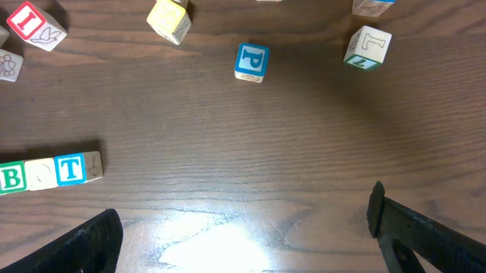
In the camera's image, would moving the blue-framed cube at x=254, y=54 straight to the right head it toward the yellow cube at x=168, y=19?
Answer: no
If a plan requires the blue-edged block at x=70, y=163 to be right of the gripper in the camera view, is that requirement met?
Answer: no
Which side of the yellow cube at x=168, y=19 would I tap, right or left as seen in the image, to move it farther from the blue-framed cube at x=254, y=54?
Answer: right
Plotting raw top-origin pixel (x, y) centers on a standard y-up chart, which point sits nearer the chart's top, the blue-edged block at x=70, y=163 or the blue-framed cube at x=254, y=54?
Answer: the blue-edged block
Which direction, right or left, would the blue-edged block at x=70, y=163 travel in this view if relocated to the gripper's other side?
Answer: right
